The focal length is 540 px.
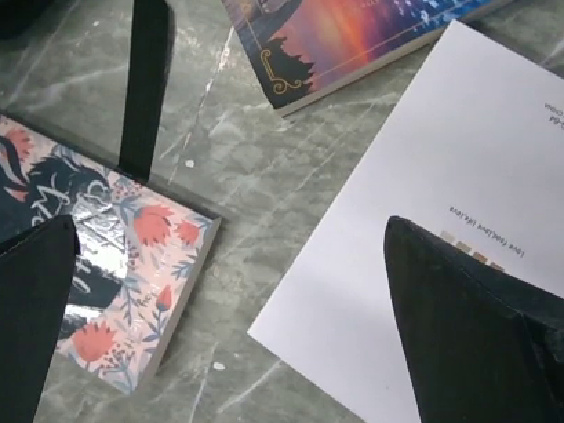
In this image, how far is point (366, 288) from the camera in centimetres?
32.0

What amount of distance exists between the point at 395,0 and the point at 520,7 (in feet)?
0.27

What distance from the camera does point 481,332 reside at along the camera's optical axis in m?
0.09

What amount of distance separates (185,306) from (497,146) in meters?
0.23

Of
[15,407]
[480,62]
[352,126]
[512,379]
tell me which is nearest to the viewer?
[512,379]

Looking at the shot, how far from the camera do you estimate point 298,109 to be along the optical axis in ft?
1.19

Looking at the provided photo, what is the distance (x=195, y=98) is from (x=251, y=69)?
0.148 feet

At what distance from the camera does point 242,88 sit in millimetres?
368

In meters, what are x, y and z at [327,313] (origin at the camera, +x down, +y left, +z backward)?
(0.059, -0.026, -0.325)

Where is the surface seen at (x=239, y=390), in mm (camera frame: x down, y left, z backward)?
(123, 30, -385)

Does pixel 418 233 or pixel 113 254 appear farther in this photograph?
pixel 113 254

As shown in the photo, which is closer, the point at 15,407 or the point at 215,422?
the point at 15,407

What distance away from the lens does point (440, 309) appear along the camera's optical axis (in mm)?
110

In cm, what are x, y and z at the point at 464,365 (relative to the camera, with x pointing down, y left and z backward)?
(2.7, -3.2, -10.0)

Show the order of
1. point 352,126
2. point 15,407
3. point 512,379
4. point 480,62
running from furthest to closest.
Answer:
point 352,126 > point 480,62 > point 15,407 > point 512,379

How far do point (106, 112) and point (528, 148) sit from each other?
27.9cm

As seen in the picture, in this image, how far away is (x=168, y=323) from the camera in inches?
14.49

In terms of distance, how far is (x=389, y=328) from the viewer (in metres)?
0.32

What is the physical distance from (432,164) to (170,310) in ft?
0.63

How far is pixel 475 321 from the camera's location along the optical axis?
0.10 metres

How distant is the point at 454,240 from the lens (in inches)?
12.21

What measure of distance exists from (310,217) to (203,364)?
0.13 meters

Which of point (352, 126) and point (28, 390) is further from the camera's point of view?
point (352, 126)
